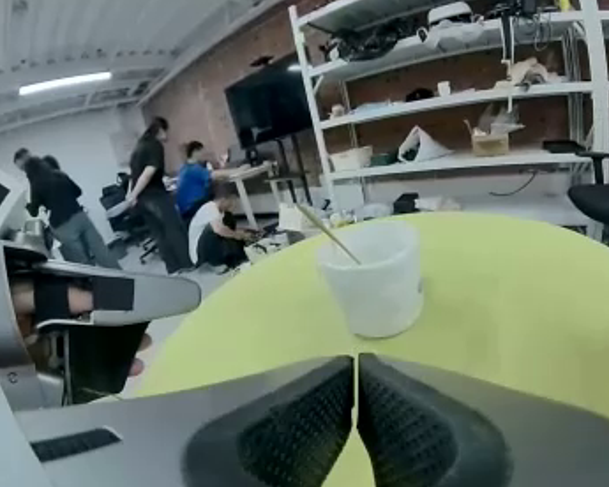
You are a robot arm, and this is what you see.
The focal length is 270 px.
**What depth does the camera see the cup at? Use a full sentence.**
The cup is at a depth of 22 cm.

